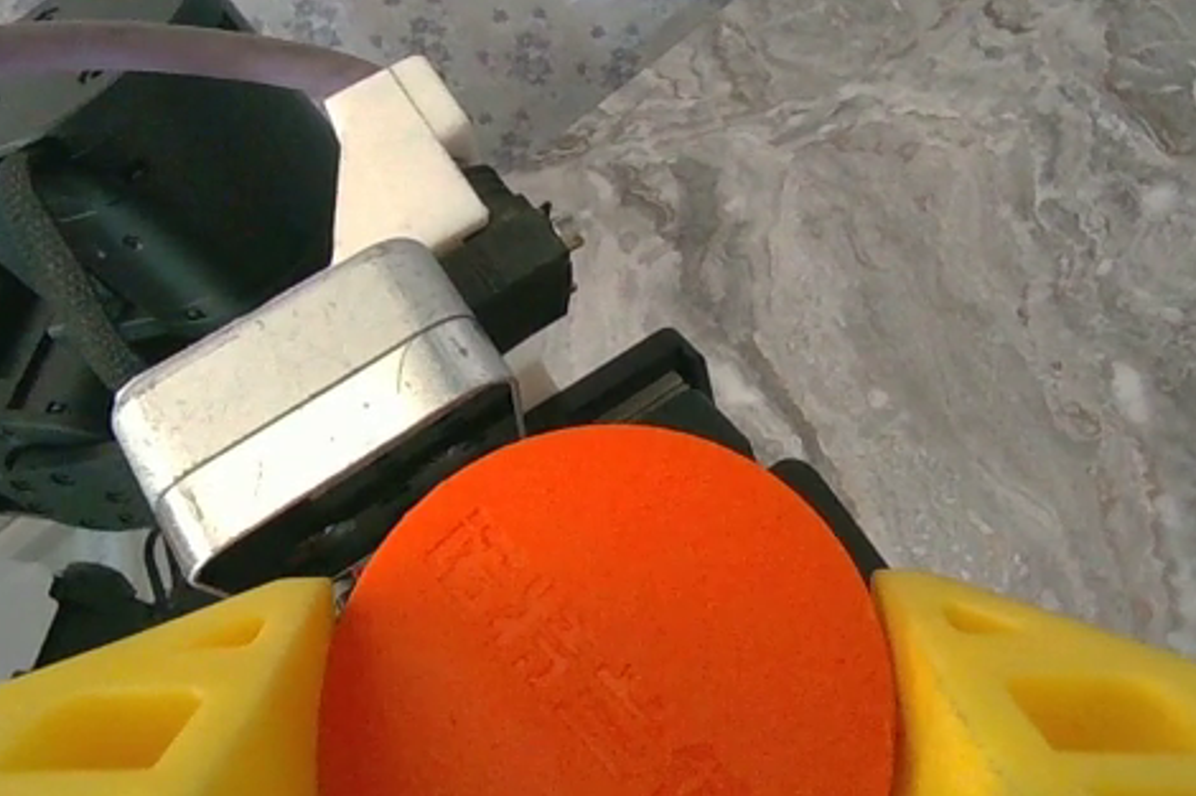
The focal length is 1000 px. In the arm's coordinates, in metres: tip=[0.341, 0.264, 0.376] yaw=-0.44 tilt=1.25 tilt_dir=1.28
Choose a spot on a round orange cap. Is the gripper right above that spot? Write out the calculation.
Round orange cap: at (609, 659)
Spot straight below the gripper: (605, 628)
Offset right in the image ≈ 0.005 m
Offset up in the image ≈ -0.008 m
Image right, in the arm's axes = (cos(yaw), sin(yaw)) = (cos(-0.44), sin(-0.44)) = (0.905, -0.426)
Image up, in the arm's axes = (-sin(yaw), cos(yaw)) = (0.426, 0.905)
Move = offset right × image right + offset up × image up = 0.005 × (0.905, -0.426) + (-0.008) × (0.426, 0.905) = (0.001, -0.009) m
Target = tip + move = (0.341, 0.264) + (0.001, -0.009) = (0.342, 0.255) m
Distance to move = √(0.001² + (-0.009)²) = 0.009 m
Lined up (within 0.02 m)? 0.009 < 0.02, so yes
